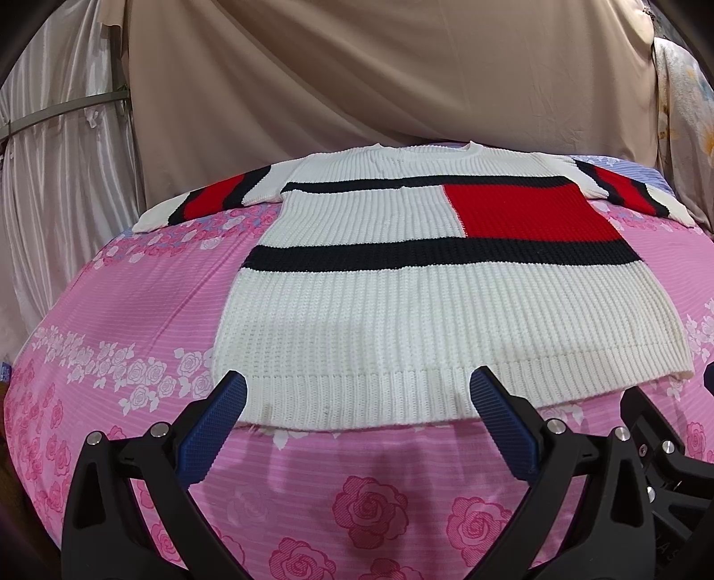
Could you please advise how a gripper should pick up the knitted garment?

Pinch a thick fold of the fabric gently and lift slowly, so the knit does not snag or stretch.

Would the spot at pixel (x=474, y=465) be more than 6 centimetres from the camera in this shot?

yes

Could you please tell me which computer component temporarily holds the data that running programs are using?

RAM (random-access memory)

Looking at this photo, what's the depth of the spot at pixel (x=211, y=198) (centimetres)? Answer in a sentence.

That's 47.5 centimetres.

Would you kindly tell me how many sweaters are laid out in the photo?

There is one sweater laid out.

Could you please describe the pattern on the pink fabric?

The pink fabric has a floral pattern of roses, in white and deeper pink.

